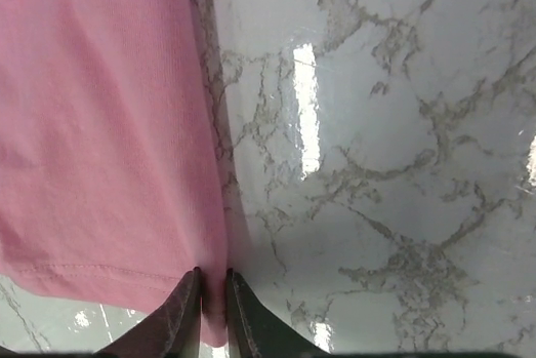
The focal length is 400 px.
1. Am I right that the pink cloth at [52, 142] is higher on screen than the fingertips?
Yes.
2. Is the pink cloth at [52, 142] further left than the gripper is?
Yes.
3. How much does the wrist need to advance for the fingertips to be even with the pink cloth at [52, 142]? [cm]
Estimated 5.0 centimeters.
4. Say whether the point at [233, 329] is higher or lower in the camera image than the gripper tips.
In the camera image, the point at [233, 329] appears lower than the gripper tips.
